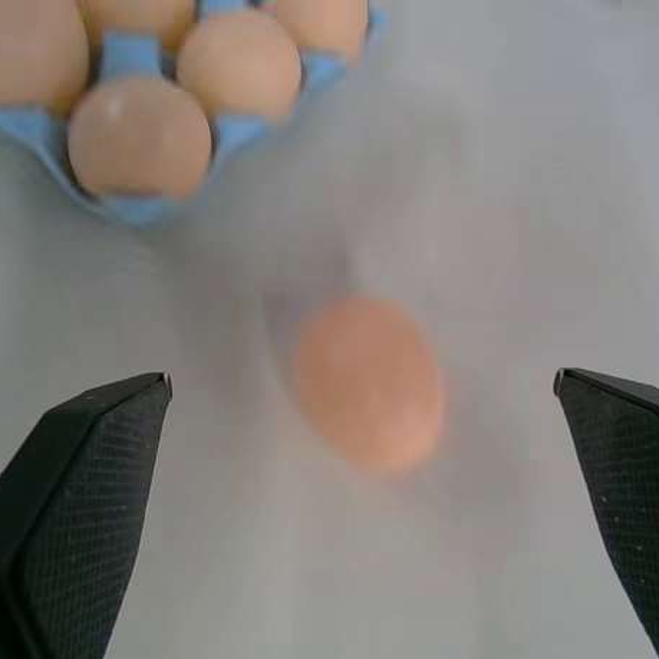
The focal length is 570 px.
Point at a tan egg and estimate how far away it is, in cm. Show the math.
Pixel: (139, 137)
Edge pixels: (70, 133), (211, 141)
Apparent span = sqrt((211 - 70)^2 + (141 - 133)^2) = 141 px
True span ≈ 4.1 cm
Distance = focal length * true span / apparent span = 570 * 4.1 / 141 = 16.6 cm
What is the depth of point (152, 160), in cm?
17.0
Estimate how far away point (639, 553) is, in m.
0.08
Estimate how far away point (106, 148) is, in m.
0.17
